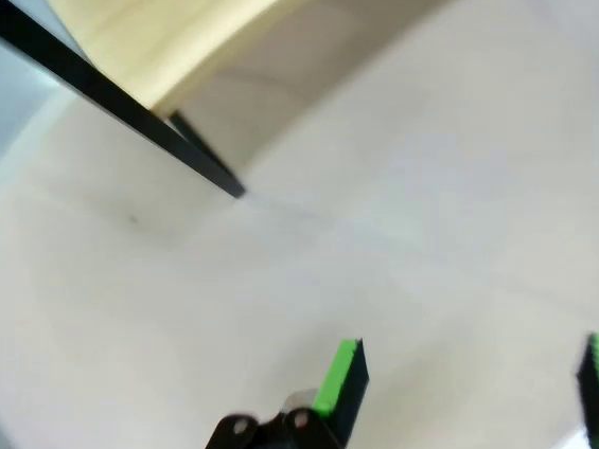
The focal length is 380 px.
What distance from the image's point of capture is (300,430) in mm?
90

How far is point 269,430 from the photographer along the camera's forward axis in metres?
0.10

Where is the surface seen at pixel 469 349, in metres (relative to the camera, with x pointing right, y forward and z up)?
(0.148, 0.299, -0.108)

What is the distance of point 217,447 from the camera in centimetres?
8.7

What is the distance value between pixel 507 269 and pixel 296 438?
0.992 ft

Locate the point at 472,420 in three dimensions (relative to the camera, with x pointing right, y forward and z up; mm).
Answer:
(157, 290, -176)

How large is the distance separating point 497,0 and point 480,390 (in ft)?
1.52

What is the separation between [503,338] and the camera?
1.007 feet

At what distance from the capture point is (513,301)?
31.5 cm

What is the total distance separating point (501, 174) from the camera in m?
0.33

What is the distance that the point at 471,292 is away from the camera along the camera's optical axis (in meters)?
0.31

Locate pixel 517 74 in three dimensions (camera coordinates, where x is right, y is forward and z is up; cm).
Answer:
(24.5, 36.5, 17.6)

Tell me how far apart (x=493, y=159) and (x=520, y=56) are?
0.16 m

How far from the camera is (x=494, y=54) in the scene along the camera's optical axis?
36.5 centimetres

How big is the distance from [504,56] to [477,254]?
239 mm

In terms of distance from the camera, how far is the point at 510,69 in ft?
1.20
